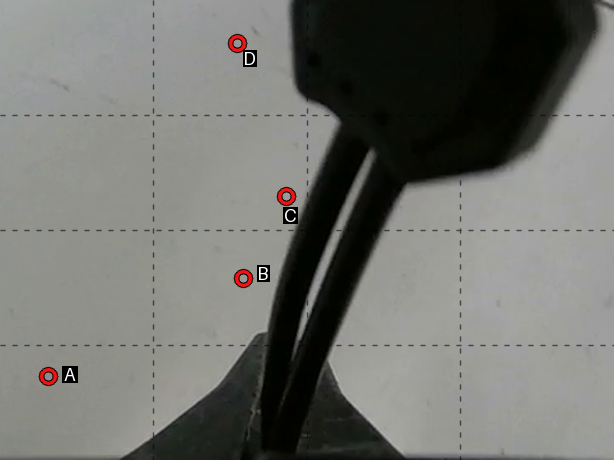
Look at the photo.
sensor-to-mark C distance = 34.6 centimetres
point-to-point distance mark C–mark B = 5.6 centimetres
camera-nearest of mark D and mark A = Mark A
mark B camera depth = 31.2 centimetres
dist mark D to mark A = 24.4 centimetres
